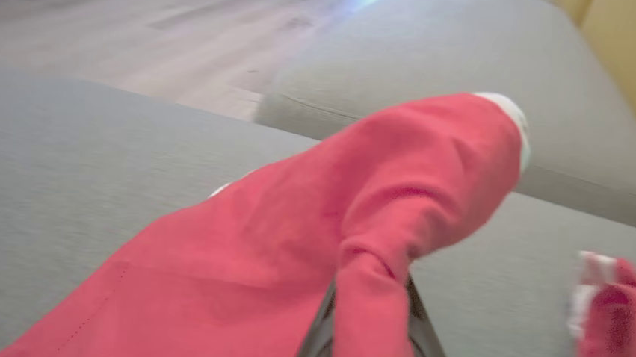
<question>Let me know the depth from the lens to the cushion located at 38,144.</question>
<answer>283 mm</answer>
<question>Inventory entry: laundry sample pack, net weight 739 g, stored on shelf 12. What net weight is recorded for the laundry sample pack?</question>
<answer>739 g</answer>
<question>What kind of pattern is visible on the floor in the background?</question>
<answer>The floor has a pale wood-grain pattern.</answer>
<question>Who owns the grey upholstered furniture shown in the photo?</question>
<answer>The photo cannot show this.</answer>
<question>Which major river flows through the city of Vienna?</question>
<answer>The Danube flows through Vienna.</answer>
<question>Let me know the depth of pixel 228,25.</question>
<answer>1786 mm</answer>
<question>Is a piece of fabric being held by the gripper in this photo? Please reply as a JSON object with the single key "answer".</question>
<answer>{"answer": "yes"}</answer>
